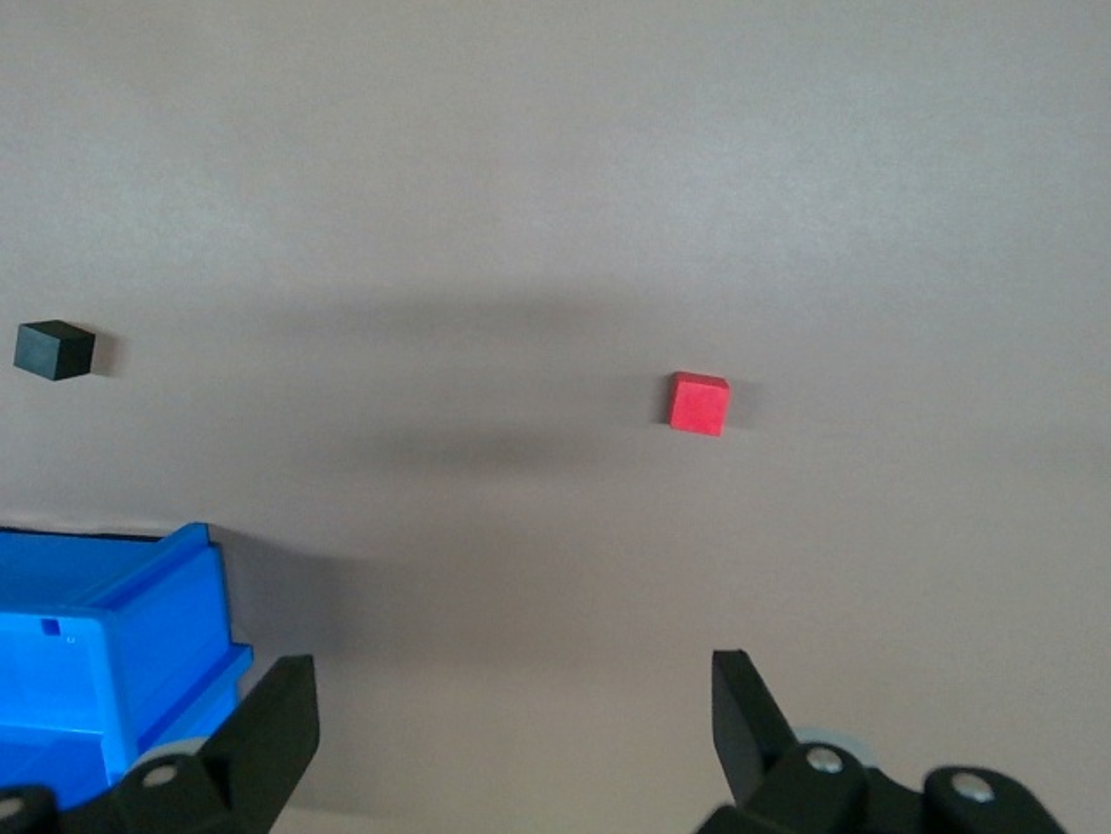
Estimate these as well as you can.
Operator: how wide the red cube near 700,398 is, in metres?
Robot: 0.036 metres
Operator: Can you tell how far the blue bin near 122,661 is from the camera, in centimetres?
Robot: 44.5 centimetres
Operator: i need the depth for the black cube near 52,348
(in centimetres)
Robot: 51.1 centimetres
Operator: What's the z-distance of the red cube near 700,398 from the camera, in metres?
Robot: 0.462 metres
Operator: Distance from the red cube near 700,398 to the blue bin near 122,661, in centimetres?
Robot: 42.7 centimetres
